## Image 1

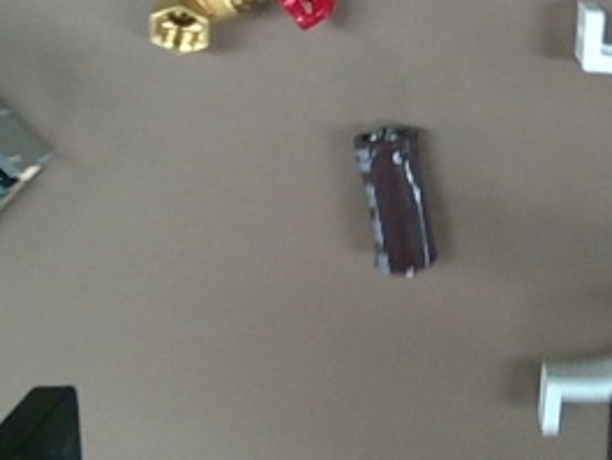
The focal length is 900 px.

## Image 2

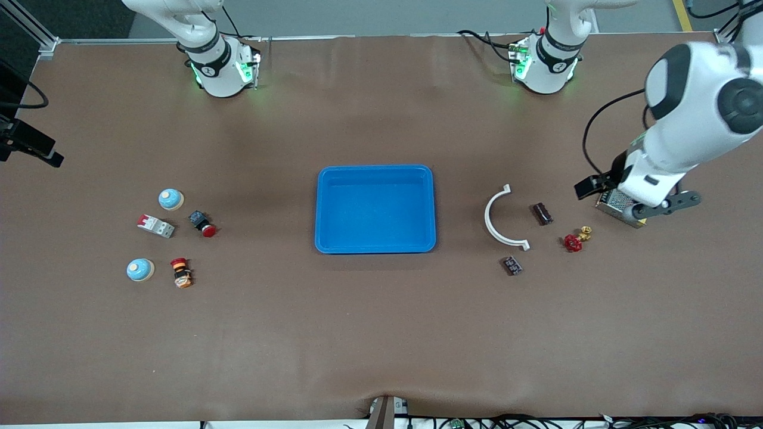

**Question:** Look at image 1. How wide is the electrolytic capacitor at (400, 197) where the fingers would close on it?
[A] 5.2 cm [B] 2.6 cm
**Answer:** B

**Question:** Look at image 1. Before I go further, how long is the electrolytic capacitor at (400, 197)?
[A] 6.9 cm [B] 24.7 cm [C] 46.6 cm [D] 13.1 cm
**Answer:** A

